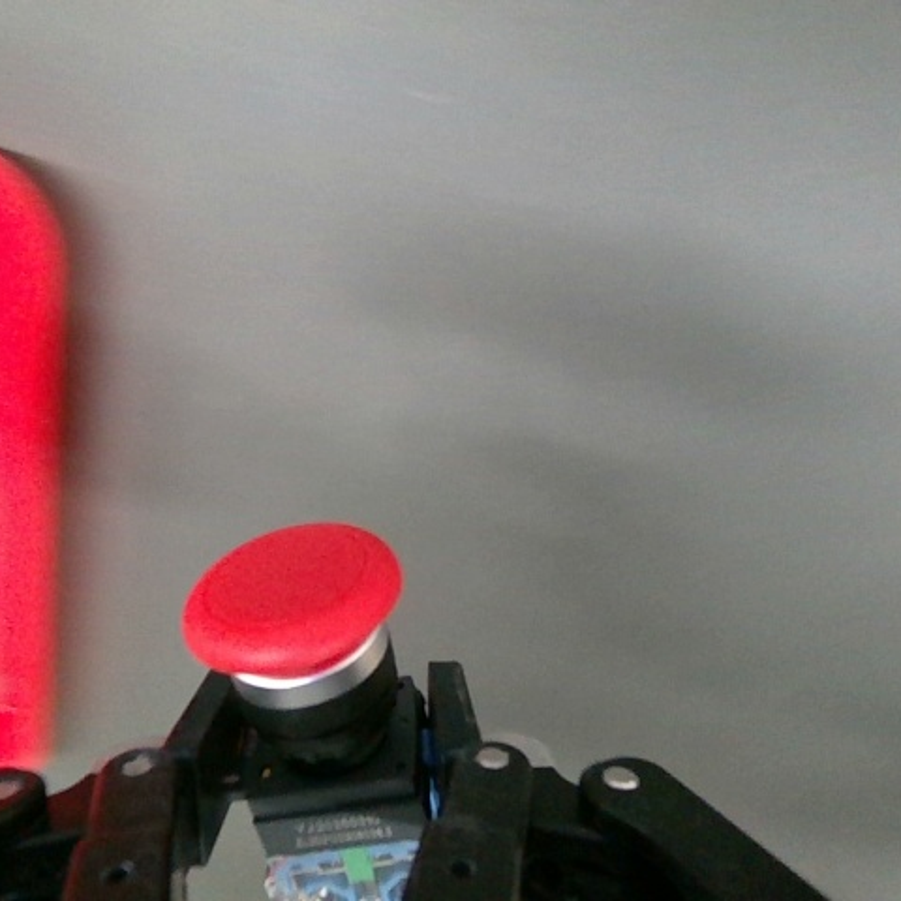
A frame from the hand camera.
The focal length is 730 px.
Input: How wide should I open the fingers to get around the red button (cm)?
Output: 3.8 cm
Input: What's the distance from my viewpoint to the red button (cm)?
Output: 12.9 cm
